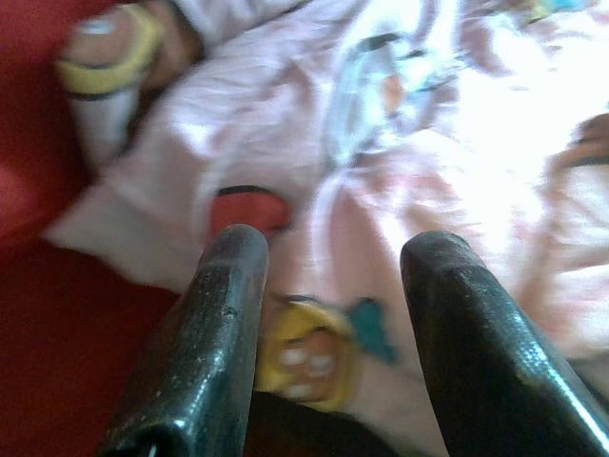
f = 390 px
What is the depth value of the spot at pixel (25,254)?
approximately 23.9 cm
Give me the depth of the spot at pixel (18,229).
approximately 22.6 cm
does the spot at pixel (290,56) exceed 20 cm in distance from the camera
yep
how far away is the spot at pixel (487,334) from the camera in this shot
approximately 6.0 cm
depth of the spot at pixel (274,124)
approximately 24.6 cm
distance from camera to the spot at pixel (326,387)?
approximately 25.6 cm
Depth to the spot at pixel (507,207), please.
approximately 25.5 cm
